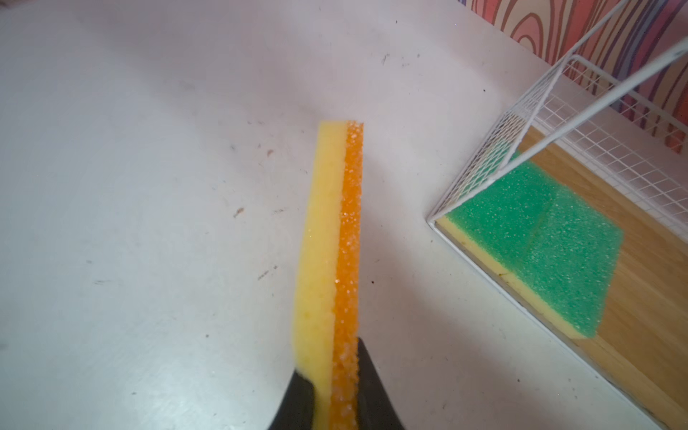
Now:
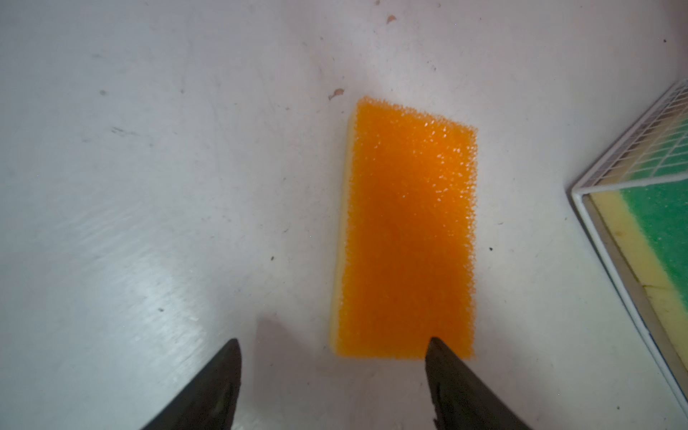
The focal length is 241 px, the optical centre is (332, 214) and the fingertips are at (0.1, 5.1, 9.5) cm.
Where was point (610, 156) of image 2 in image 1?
[454, 186]
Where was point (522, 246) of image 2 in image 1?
[399, 272]
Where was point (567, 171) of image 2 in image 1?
[424, 206]
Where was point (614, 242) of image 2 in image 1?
[466, 249]
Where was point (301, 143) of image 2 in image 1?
[219, 252]
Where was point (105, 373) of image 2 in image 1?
out of view
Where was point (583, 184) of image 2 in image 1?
[434, 213]
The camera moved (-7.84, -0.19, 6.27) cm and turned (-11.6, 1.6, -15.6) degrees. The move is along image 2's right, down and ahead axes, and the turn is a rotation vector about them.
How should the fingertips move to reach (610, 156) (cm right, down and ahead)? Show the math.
Same point in image 1: (454, 186)
Lens distortion: small
Without the rotation = (454, 186) rotated by (11.6, -1.6, 15.6) degrees = (459, 170)
Shift in x = 459 − 610 = -151 px
Pixels from centre = 459 − 332 = 127 px
Depth = (focal length × move right − pixels from centre × move ahead) / shift = (241 × (-7.84) − 127 × 6.27) / (-151) = (-1889.44 − 796.29) / (-151) = -2685.73 / (-151) = 17.8 cm
Right of the camera ≈ 20.6 cm
Down from the camera ≈ -4.0 cm
Offset = (right, down, depth) − fingertips = (20.6, -4.0, 17.8) − (0.1, 5.1, 9.5) = (20.5, -9.1, 8.3) cm
Between the fingers? no
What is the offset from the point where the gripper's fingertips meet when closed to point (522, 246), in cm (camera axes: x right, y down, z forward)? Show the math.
Same point in image 1: (399, 272)
Lens distortion: small
Without the rotation = (399, 272) rotated by (11.6, -1.6, 15.6) degrees = (379, 237)
Shift in x = 379 − 522 = -143 px
Pixels from centre = 379 − 332 = 47 px
Depth = (focal length × move right − pixels from centre × move ahead) / shift = (241 × (-7.84) − 47 × 6.27) / (-143) = (-1889.44 − 294.69) / (-143) = -2184.13 / (-143) = 15.3 cm
Right of the camera ≈ 12.2 cm
Down from the camera ≈ 1.9 cm
Offset = (right, down, depth) − fingertips = (12.2, 1.9, 15.3) − (0.1, 5.1, 9.5) = (12.1, -3.2, 5.8) cm
Between the fingers? no
